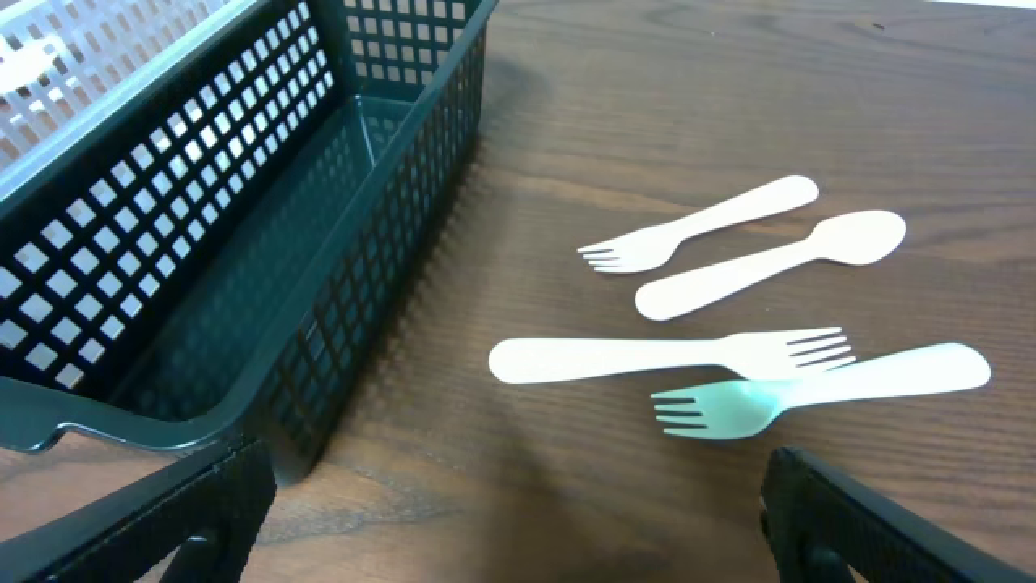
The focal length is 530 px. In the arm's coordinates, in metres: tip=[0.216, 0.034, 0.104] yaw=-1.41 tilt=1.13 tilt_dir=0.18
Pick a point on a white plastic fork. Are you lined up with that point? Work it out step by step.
White plastic fork: pixel (638, 251)
Spot straight below the gripper: below the picture
Gap right in the picture ≈ 0.062 m
Gap up in the picture ≈ 0.165 m
Picture right, in the arm's axes = (cos(yaw), sin(yaw)) = (cos(-1.41), sin(-1.41)) = (0.160, -0.987)
Picture up, in the arm's axes = (-sin(yaw), cos(yaw)) = (0.987, 0.160)
Move = gap right × picture right + gap up × picture up = 0.062 × (0.160, -0.987) + 0.165 × (0.987, 0.160) = (0.173, -0.035) m
Goal = tip + move = (0.216, 0.034) + (0.173, -0.035) = (0.389, -0.001) m
Length of the move = √(0.173² + (-0.035)²) = 0.177 m
Lined up (within 0.02 m)? 0.177 ≥ 0.02, so no
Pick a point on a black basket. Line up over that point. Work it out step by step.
Black basket: pixel (214, 235)
Spot straight below the gripper: below the picture
Gap right in the picture ≈ -0.163 m
Gap up in the picture ≈ 0.162 m
Picture right, in the arm's axes = (cos(yaw), sin(yaw)) = (cos(-1.41), sin(-1.41)) = (0.160, -0.987)
Picture up, in the arm's axes = (-sin(yaw), cos(yaw)) = (0.987, 0.160)
Move = gap right × picture right + gap up × picture up = -0.163 × (0.160, -0.987) + 0.162 × (0.987, 0.160) = (0.134, 0.187) m
Goal = tip + move = (0.216, 0.034) + (0.134, 0.187) = (0.350, 0.221) m
Length of the move = √(0.134² + 0.187²) = 0.230 m
Lined up already (within 0.02 m)? 0.230 ≥ 0.02, so no
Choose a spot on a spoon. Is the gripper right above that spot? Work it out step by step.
Spoon: pixel (853, 237)
Spot straight below the gripper: below the picture
Gap right in the picture ≈ 0.185 m
Gap up in the picture ≈ 0.179 m
Picture right, in the arm's axes = (cos(yaw), sin(yaw)) = (cos(-1.41), sin(-1.41)) = (0.160, -0.987)
Picture up, in the arm's axes = (-sin(yaw), cos(yaw)) = (0.987, 0.160)
Move = gap right × picture right + gap up × picture up = 0.185 × (0.160, -0.987) + 0.179 × (0.987, 0.160) = (0.206, -0.154) m
Goal = tip + move = (0.216, 0.034) + (0.206, -0.154) = (0.422, -0.120) m
Length of the move = √(0.206² + (-0.154)²) = 0.257 m
Lined up (within 0.02 m)? 0.257 ≥ 0.02, so no
